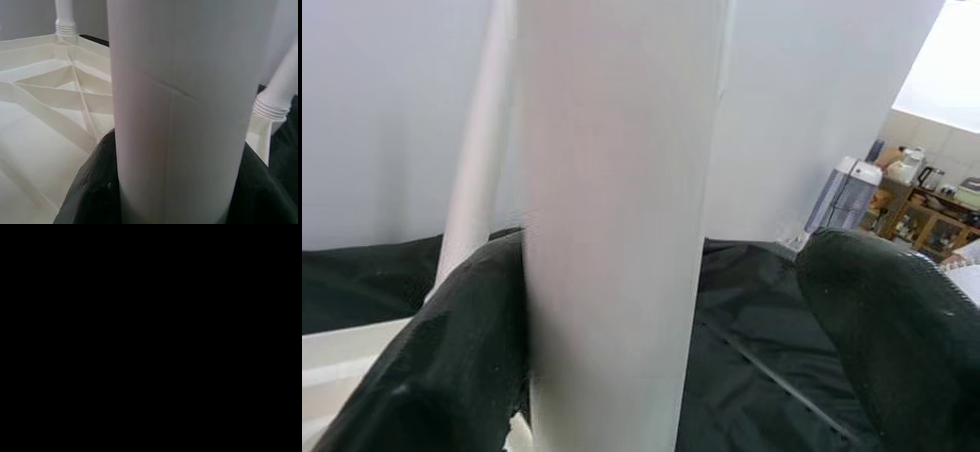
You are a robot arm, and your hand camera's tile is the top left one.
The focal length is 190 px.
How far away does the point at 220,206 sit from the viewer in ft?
0.187

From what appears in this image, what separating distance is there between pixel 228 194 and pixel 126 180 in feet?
0.104

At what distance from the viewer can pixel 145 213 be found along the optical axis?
58mm

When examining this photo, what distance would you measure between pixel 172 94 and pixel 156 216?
0.122 ft

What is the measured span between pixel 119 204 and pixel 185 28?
55 mm

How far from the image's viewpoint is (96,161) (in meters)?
0.061

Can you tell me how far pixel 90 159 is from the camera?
64 millimetres

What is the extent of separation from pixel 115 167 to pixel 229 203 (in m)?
0.038

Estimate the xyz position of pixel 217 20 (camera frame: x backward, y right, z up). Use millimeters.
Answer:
(-48, 17, 23)

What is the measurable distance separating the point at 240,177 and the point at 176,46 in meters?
0.044

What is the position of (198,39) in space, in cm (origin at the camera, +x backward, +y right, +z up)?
(-5.0, 1.3, 1.9)

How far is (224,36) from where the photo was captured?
50mm

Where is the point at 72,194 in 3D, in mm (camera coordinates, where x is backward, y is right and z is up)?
(-56, -23, -25)

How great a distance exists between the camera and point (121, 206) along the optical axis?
0.197 feet

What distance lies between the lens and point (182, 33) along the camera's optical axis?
0.163 ft

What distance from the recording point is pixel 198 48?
1.99 inches

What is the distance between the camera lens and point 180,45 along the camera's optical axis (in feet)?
0.166
